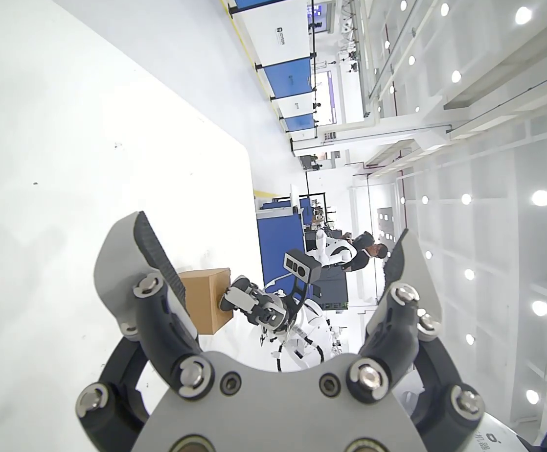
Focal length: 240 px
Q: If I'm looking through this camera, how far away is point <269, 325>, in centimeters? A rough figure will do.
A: 38
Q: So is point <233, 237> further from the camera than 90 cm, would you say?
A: No
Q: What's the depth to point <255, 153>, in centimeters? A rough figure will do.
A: 370
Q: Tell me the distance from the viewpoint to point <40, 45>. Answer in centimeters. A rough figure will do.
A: 20
